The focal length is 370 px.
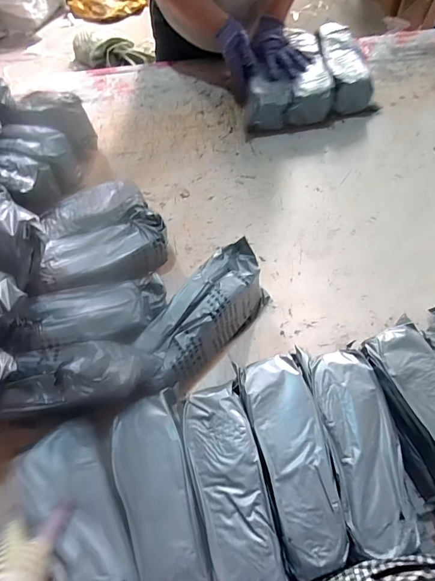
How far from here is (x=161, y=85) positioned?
97.1 centimetres

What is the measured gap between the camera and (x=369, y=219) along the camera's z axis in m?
0.755

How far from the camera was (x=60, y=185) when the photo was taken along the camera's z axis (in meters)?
0.775

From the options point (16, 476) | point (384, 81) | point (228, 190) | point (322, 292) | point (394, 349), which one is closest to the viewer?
point (16, 476)

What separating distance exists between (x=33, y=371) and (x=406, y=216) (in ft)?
2.439

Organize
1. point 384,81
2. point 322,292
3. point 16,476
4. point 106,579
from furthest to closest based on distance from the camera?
point 384,81 > point 322,292 > point 16,476 > point 106,579

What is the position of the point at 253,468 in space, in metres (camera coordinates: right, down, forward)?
(0.047, 0.228, 0.471)

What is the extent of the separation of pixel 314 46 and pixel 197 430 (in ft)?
3.006

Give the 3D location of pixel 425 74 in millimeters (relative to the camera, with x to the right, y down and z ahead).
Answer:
(539, -560, 952)

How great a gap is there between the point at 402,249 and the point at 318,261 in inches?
6.70

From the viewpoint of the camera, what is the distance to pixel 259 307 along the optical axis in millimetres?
666

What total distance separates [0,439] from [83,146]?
614mm

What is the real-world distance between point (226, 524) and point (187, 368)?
0.208 m

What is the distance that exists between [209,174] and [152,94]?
31.3 cm

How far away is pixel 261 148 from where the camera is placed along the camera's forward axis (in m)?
0.866

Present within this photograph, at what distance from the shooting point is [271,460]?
0.476 metres

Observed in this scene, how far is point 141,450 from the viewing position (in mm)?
490

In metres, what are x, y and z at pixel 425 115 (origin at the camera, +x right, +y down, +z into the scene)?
(0.508, -0.426, 0.897)

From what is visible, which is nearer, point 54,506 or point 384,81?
point 54,506

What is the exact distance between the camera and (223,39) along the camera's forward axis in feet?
2.779

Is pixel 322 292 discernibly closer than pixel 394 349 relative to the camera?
No

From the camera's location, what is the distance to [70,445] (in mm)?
502
